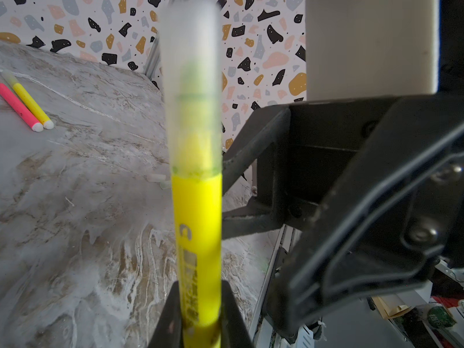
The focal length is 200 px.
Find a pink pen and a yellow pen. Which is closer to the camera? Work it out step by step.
Pink pen: at (5, 92), depth: about 31.5 cm
Yellow pen: at (188, 22), depth: about 4.2 cm
Comparison: 4.2 < 31.5
Closer: yellow pen
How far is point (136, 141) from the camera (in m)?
0.451
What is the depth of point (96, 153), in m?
0.360
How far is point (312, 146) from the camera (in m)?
0.103
